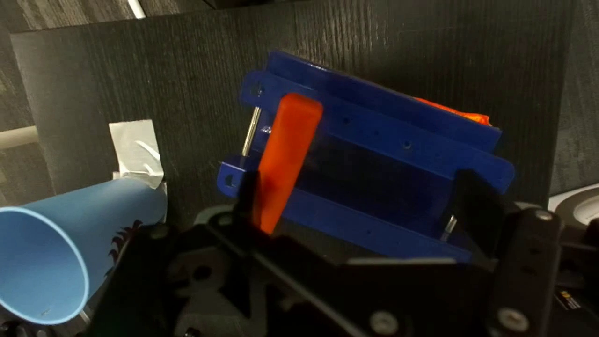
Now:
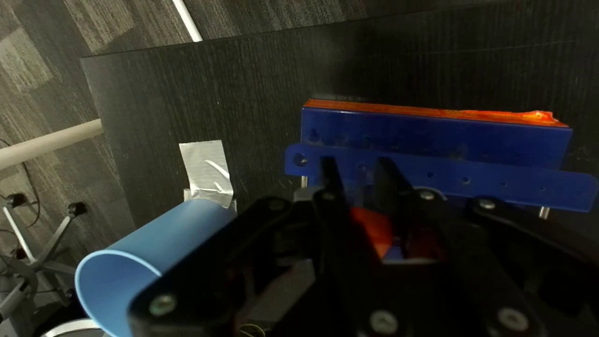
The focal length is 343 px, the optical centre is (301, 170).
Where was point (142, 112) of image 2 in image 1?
[73, 91]
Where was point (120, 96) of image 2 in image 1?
[49, 74]
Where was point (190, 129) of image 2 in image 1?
[120, 109]
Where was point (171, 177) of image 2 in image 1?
[101, 159]
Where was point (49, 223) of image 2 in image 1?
out of view
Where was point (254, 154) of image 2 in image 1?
[184, 133]
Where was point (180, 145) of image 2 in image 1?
[110, 125]
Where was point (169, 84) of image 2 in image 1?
[100, 62]
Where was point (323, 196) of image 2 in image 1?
on the gripper
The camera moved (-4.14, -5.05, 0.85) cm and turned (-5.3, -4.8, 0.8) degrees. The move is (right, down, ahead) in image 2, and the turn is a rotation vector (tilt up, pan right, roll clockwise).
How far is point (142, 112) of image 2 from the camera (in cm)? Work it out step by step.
Match in image 1: (73, 91)
Lens distortion: small
With the camera's turn undone = (73, 91) rotated by (5.3, 4.8, -0.8) degrees = (106, 65)
Disparity in y = 65 - 112 = -47 px
Pixels from centre = 65 - 170 = -105 px
Depth = (focal length * move down - pixels from centre * move ahead) / disparity = (343 * (-5.05) - (-105) * 0.85) / (-47) = (-1732.15 - (-89.25)) / (-47) = -1642.9 / (-47) = 35.0 cm
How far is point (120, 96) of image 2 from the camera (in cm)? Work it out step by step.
Match in image 1: (49, 74)
Lens distortion: small
With the camera's turn undone = (49, 74) rotated by (5.3, 4.8, -0.8) degrees = (83, 49)
Disparity in y = 49 - 96 = -47 px
Pixels from centre = 49 - 170 = -121 px
Depth = (focal length * move down - pixels from centre * move ahead) / disparity = (343 * (-5.05) - (-121) * 0.85) / (-47) = (-1732.15 - (-102.85)) / (-47) = -1629.3 / (-47) = 34.7 cm
